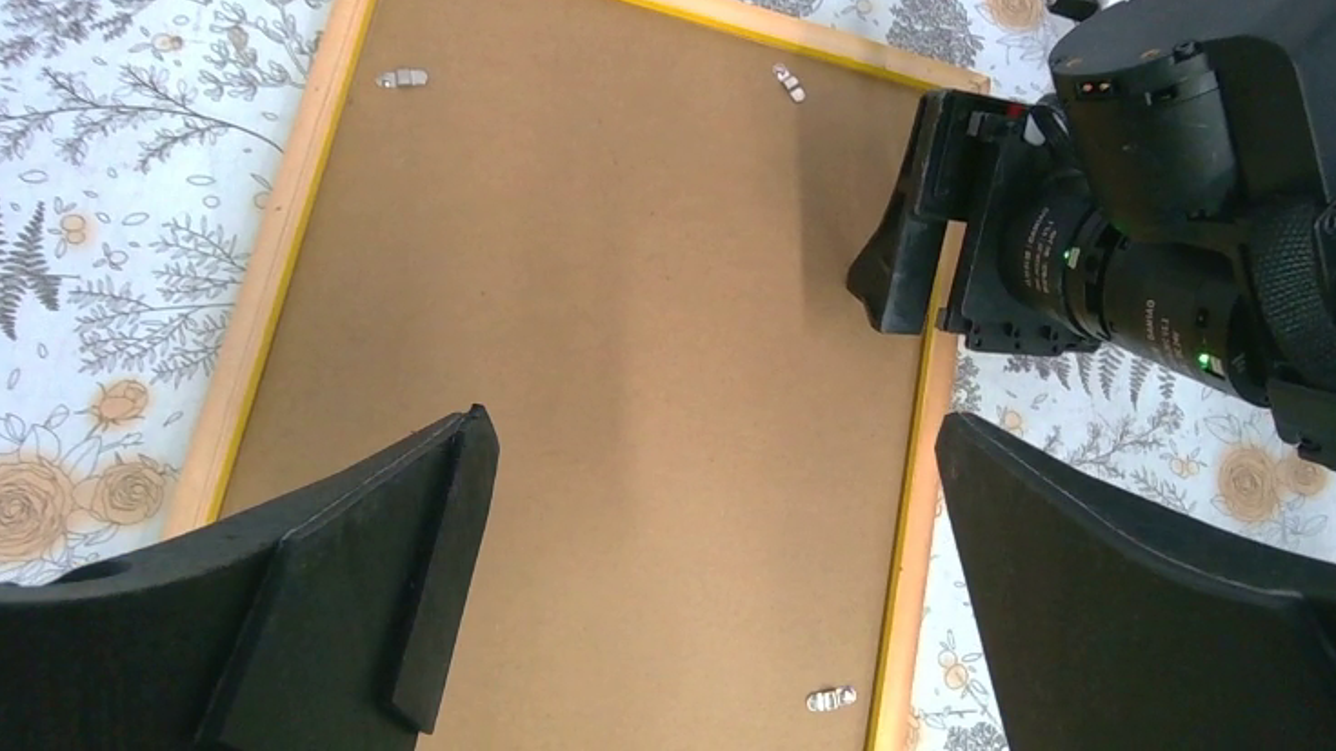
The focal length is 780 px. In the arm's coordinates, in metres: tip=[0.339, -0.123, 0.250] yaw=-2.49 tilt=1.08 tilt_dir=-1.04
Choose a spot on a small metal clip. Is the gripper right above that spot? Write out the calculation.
Small metal clip: pixel (404, 77)
Spot straight below the gripper: (616, 454)
Error right in the image: about -0.111 m
Error up in the image: about 0.183 m
Image right, in the arm's axes = (cos(yaw), sin(yaw)) = (cos(-2.49), sin(-2.49)) = (-0.795, -0.606)
Image up, in the arm's axes = (-sin(yaw), cos(yaw)) = (0.606, -0.795)
Move = error right * image right + error up * image up = -0.111 * (-0.795, -0.606) + 0.183 * (0.606, -0.795) = (0.199, -0.078) m
Goal = tip + move = (0.339, -0.123) + (0.199, -0.078) = (0.538, -0.201) m
Distance to move = sqrt(0.199^2 + (-0.078)^2) = 0.214 m
Lined up (within 0.02 m)? 0.214 >= 0.02, so no
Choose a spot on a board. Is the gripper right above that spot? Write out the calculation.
Board: pixel (566, 231)
Spot straight below the gripper: (616, 454)
Error right in the image: about -0.029 m
Error up in the image: about 0.109 m
Image right, in the arm's axes = (cos(yaw), sin(yaw)) = (cos(-2.49), sin(-2.49)) = (-0.795, -0.606)
Image up, in the arm's axes = (-sin(yaw), cos(yaw)) = (0.606, -0.795)
Move = error right * image right + error up * image up = -0.029 * (-0.795, -0.606) + 0.109 * (0.606, -0.795) = (0.089, -0.069) m
Goal = tip + move = (0.339, -0.123) + (0.089, -0.069) = (0.428, -0.192) m
Distance to move = sqrt(0.089^2 + (-0.069)^2) = 0.113 m
Lined up (within 0.02 m)? 0.113 >= 0.02, so no
